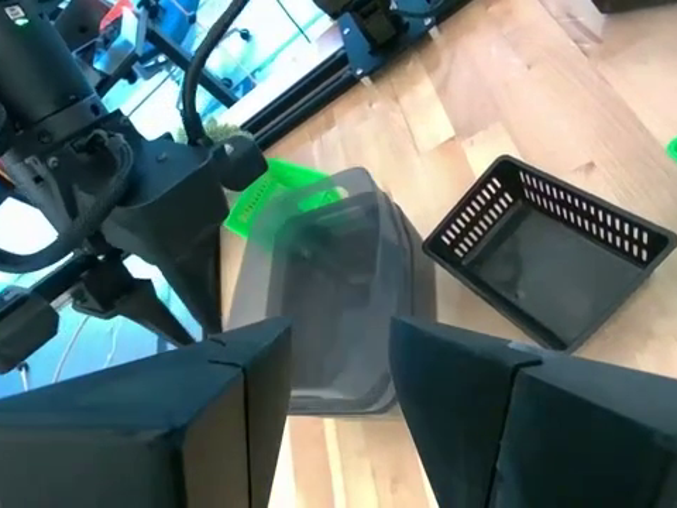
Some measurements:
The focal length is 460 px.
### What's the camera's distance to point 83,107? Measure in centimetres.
22.0 cm

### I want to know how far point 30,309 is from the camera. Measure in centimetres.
21.8 cm

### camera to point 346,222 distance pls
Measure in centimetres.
43.9 cm

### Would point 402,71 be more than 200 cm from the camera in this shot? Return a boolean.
False

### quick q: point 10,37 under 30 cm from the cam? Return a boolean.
True

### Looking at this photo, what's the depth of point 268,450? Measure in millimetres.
75 mm

